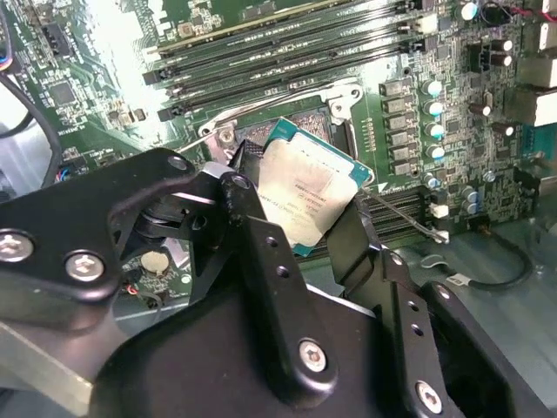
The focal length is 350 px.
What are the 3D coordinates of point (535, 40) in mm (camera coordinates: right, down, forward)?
(142, -91, 188)

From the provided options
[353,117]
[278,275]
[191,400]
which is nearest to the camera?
[191,400]

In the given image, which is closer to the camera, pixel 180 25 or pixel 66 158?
pixel 180 25

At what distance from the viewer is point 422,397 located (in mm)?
68

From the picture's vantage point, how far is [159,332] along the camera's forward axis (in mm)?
62

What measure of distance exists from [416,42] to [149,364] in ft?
0.651

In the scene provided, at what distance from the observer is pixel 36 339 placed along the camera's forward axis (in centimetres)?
5.6

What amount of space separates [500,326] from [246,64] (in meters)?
0.202

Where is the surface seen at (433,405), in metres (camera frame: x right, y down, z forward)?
(0.031, 0.039, 0.067)

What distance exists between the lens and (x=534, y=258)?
0.214 metres

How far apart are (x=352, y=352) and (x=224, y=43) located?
0.573ft

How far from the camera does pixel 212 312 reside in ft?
0.231

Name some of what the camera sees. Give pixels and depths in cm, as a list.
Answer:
- cpu (309, 192): 14.7 cm

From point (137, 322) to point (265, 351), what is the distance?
23.2 centimetres

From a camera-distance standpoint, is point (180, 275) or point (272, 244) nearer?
point (272, 244)

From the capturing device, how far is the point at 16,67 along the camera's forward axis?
196mm

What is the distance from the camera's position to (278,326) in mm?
66

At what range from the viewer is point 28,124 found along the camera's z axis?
0.712 ft
